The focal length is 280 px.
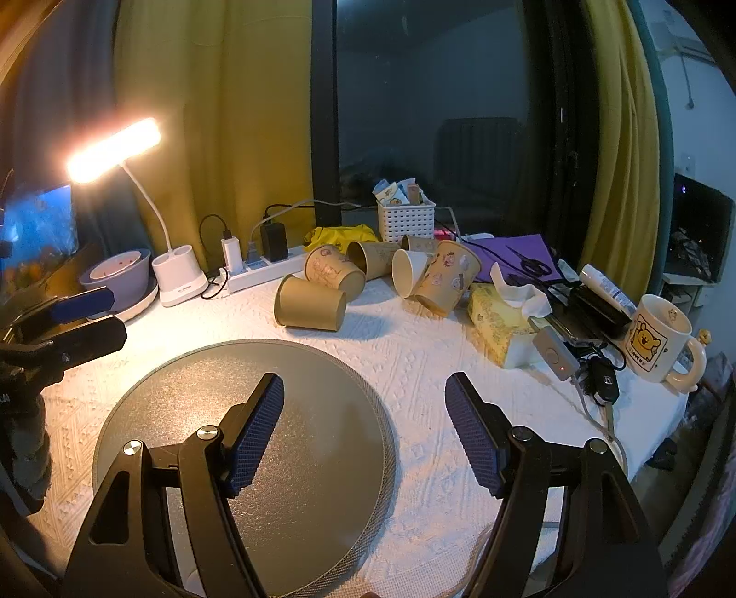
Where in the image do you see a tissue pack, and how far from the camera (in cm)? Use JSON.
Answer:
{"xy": [501, 322], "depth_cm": 29.1}

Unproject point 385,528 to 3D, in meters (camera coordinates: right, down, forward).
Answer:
(0.015, 0.157, 0.150)

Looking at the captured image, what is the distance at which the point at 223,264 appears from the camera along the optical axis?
520 mm

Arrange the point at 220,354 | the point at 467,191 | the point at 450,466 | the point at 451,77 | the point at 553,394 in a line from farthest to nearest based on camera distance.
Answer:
the point at 467,191 → the point at 451,77 → the point at 220,354 → the point at 553,394 → the point at 450,466

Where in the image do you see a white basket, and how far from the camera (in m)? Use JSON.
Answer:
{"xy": [406, 221], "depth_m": 0.489}

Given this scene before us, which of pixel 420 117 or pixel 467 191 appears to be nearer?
pixel 420 117

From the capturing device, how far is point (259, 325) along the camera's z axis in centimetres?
37.6

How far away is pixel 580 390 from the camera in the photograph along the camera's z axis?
23.1 cm

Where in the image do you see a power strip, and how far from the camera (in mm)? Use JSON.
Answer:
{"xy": [262, 272], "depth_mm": 484}

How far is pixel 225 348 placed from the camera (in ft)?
1.070

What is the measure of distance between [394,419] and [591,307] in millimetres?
336

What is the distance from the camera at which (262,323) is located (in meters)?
0.380

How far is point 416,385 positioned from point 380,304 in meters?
0.164

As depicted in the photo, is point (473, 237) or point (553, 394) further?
point (473, 237)

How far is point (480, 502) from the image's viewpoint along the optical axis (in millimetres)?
160

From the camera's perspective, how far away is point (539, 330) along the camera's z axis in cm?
25.5

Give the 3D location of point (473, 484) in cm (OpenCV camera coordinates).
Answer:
(8.5, 14.1, 17.5)

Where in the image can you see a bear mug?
[655, 338]

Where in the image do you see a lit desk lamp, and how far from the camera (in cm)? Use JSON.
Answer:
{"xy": [179, 276], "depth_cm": 45.4}

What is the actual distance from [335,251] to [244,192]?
21.4 centimetres

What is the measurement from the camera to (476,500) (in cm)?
16.2

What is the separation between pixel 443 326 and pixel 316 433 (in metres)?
0.212
